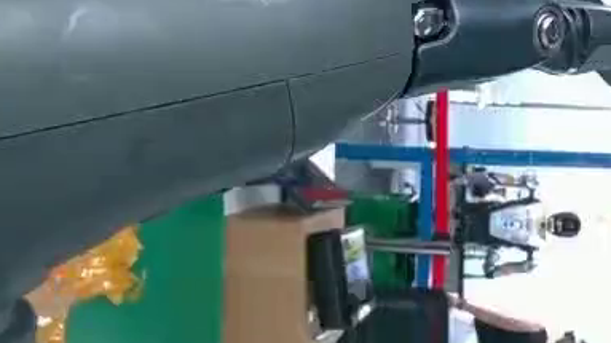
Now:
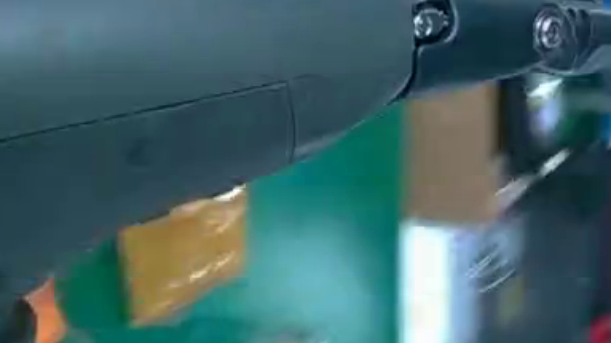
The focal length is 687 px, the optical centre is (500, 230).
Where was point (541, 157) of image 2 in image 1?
[356, 304]
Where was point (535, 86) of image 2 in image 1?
[347, 245]
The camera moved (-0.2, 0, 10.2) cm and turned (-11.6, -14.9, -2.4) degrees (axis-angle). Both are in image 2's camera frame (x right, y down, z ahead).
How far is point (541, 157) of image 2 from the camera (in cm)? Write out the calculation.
Same point in image 1: (356, 304)
Lens distortion: small
Without the rotation = (356, 304) rotated by (11.6, 14.9, 2.4) degrees = (537, 161)
Shift in x = 537 - 541 = -4 px, too small to triangulate
Depth ~ 81.8 cm
